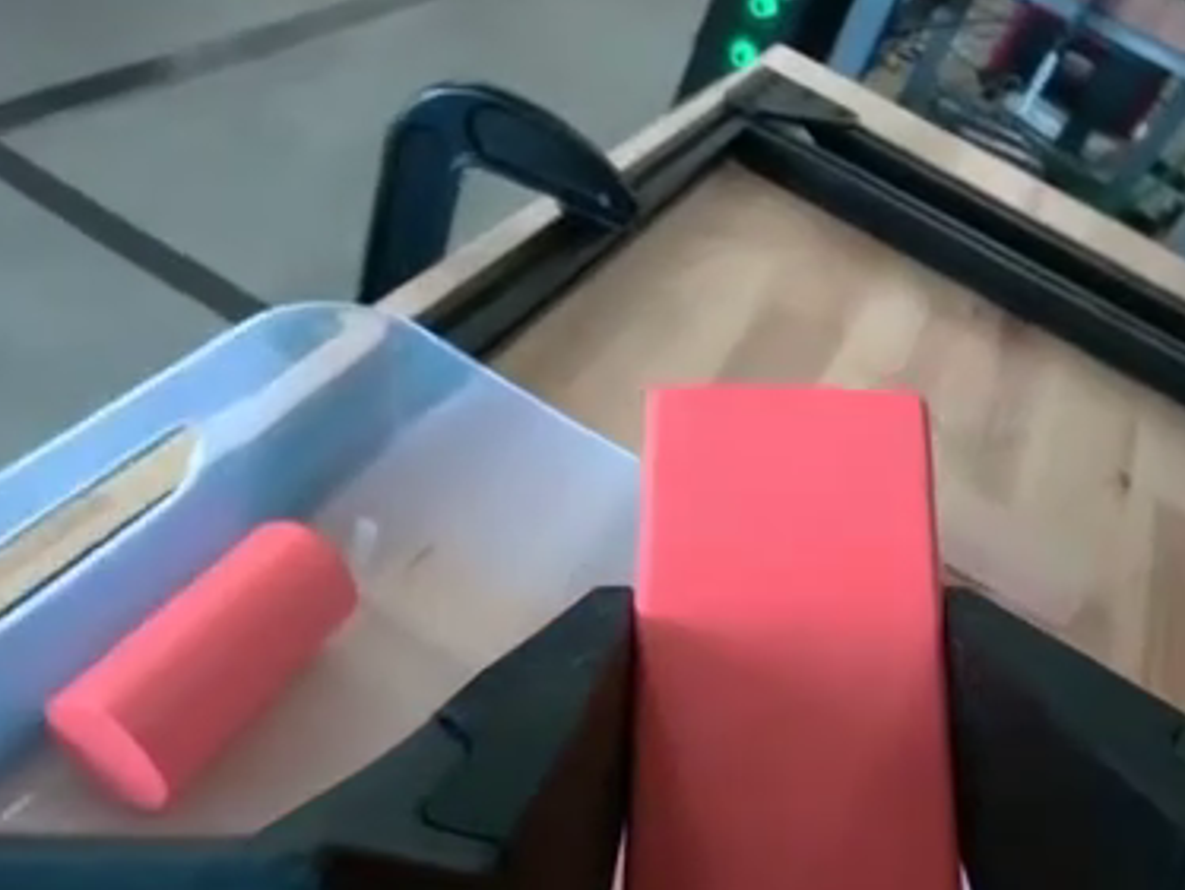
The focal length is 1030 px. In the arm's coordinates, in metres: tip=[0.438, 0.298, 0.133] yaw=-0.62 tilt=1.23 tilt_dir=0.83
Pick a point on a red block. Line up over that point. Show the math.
Red block: at (784, 644)
Spot straight below the gripper: (792, 641)
Gap right in the picture ≈ -0.005 m
Gap up in the picture ≈ -0.008 m
Picture right, in the arm's axes = (cos(yaw), sin(yaw)) = (cos(-0.62), sin(-0.62)) = (0.814, -0.581)
Picture up, in the arm's axes = (-sin(yaw), cos(yaw)) = (0.581, 0.814)
Move = gap right × picture right + gap up × picture up = -0.005 × (0.814, -0.581) + (-0.008) × (0.581, 0.814) = (-0.009, -0.004) m
Goal = tip + move = (0.438, 0.298) + (-0.009, -0.004) = (0.429, 0.294) m
Length of the move = √((-0.009)² + (-0.004)²) = 0.010 m
Already lined up (within 0.02 m)? 0.010 < 0.02, so yes
